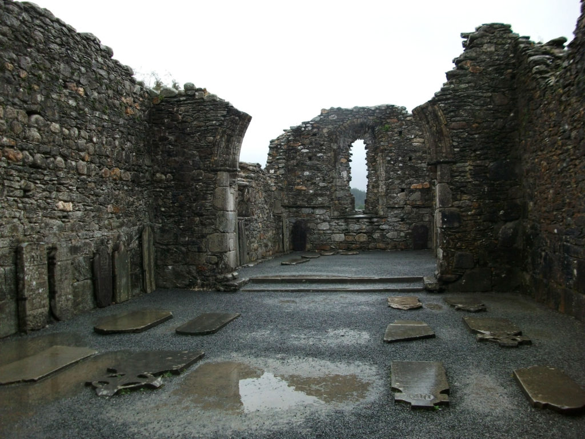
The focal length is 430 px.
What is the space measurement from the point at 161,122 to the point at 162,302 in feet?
12.1

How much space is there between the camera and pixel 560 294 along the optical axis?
20.3 ft

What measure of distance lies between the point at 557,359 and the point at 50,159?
22.2 feet

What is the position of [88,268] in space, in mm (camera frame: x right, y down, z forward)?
(-3260, 789, 6875)

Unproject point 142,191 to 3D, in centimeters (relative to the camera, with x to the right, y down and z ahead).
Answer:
(-298, -56, 857)

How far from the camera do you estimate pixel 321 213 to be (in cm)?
1656

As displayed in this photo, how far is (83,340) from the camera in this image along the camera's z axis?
535cm

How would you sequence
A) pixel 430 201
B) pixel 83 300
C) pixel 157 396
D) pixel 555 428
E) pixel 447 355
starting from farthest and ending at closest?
pixel 430 201 > pixel 83 300 > pixel 447 355 > pixel 157 396 > pixel 555 428

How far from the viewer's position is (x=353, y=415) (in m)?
3.24

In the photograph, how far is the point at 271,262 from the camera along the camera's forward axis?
43.4ft

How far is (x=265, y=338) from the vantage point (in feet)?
17.8

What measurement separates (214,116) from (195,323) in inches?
173

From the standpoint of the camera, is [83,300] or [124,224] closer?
[83,300]

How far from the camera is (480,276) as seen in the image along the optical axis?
26.0 ft

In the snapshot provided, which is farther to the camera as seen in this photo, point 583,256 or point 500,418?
point 583,256

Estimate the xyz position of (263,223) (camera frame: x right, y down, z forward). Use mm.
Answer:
(-956, 121, 13992)

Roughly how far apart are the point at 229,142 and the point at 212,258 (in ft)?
7.80

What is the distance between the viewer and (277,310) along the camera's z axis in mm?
7023

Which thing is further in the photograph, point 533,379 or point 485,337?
point 485,337

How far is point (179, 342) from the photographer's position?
5.28 metres

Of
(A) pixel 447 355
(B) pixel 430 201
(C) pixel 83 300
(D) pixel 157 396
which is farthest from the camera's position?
(B) pixel 430 201

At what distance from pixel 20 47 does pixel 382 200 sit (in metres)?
12.9

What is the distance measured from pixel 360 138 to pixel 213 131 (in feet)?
32.6
